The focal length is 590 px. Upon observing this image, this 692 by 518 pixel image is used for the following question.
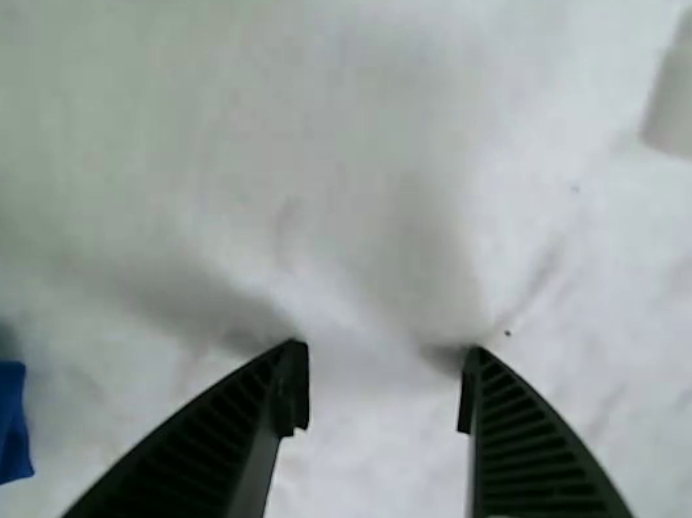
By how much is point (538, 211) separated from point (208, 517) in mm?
82

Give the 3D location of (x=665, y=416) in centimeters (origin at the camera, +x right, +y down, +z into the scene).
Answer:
(7.5, 3.7, 14.1)

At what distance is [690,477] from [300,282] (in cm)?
11.2

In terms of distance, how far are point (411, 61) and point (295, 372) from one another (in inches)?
2.63

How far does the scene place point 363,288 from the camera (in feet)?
0.420

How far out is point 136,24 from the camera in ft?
0.335

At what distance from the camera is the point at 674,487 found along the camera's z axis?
6.00 inches

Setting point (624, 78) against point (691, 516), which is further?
point (691, 516)

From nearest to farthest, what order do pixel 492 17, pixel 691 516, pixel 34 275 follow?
pixel 492 17, pixel 34 275, pixel 691 516

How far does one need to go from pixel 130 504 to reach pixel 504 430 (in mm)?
61

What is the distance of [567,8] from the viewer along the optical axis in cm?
10.0

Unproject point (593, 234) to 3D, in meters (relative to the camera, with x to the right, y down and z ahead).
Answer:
(0.050, -0.005, 0.121)

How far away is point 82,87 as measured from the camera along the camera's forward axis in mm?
107

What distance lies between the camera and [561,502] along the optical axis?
8.6 centimetres

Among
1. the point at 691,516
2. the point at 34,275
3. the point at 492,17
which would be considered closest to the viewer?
the point at 492,17

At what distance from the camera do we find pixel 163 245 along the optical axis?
12.3 cm

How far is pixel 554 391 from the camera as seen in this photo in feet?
0.460

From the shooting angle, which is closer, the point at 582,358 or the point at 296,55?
the point at 296,55

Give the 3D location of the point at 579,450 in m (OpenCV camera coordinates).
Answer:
(0.037, 0.031, 0.095)

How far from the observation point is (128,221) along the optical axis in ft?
0.395

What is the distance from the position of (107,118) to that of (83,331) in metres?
0.051

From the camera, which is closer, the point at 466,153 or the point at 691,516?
the point at 466,153

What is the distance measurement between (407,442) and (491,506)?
0.214 feet
